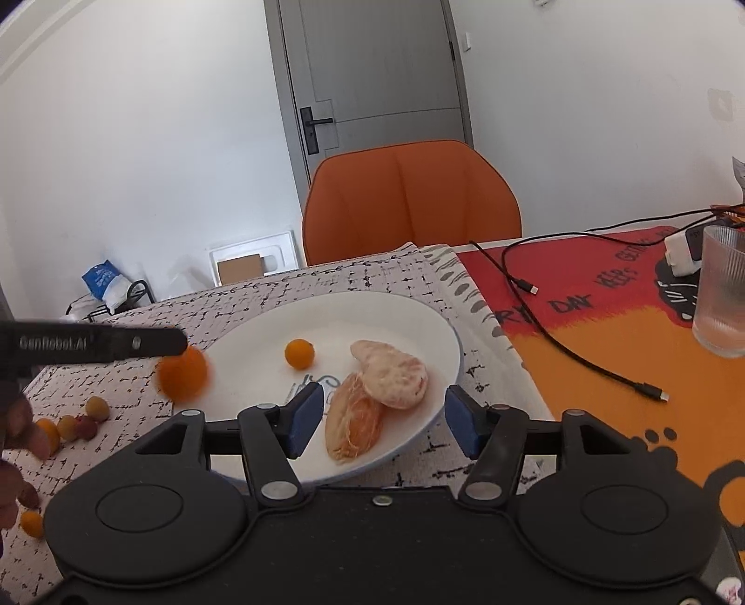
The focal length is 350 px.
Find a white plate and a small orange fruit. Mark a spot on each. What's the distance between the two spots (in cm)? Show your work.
White plate: at (252, 370), depth ~ 27.6 cm
Small orange fruit: at (298, 352), depth ~ 27.4 cm
Offset across the image ~ 4.6 cm
Depth offset = 27.6 - 27.4 = 0.2 cm
Distance = sqrt(offset across the image**2 + depth offset**2) = sqrt(4.6**2 + 0.2**2) = 4.6 cm
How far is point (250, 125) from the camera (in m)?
1.428
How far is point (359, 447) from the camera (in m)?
0.190
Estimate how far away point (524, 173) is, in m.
1.152
